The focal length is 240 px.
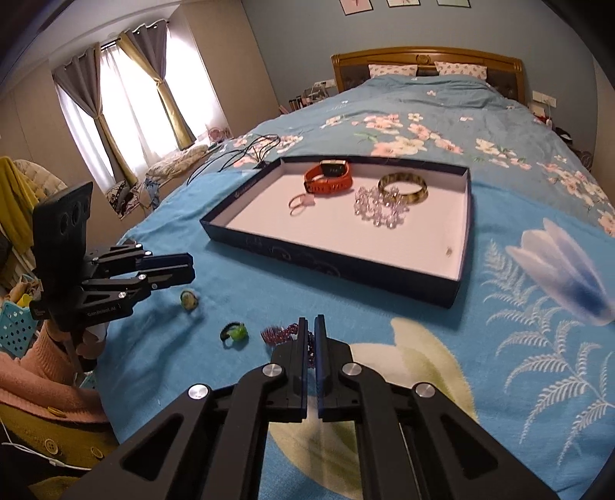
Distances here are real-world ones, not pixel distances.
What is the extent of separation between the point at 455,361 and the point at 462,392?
0.074 ft

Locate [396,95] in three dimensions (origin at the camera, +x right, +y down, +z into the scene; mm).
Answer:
(488, -953, 998)

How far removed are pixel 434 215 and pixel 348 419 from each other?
222mm

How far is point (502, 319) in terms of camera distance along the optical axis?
128mm

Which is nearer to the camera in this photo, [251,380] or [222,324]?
[251,380]

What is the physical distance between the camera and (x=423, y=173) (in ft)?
0.853

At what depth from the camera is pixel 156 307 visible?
0.238m

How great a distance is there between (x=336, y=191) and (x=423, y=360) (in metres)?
0.229

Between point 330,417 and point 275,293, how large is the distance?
14.9 cm

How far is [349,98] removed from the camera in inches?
51.03

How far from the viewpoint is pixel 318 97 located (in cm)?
211.2

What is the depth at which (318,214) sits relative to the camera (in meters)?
0.273

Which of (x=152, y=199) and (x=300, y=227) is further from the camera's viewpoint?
(x=152, y=199)

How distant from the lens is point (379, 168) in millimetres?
291

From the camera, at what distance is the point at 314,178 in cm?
34.1

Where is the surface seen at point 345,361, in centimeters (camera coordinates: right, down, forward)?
(1.5, 3.8, 8.8)

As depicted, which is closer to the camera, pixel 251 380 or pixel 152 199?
pixel 251 380

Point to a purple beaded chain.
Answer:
(283, 333)
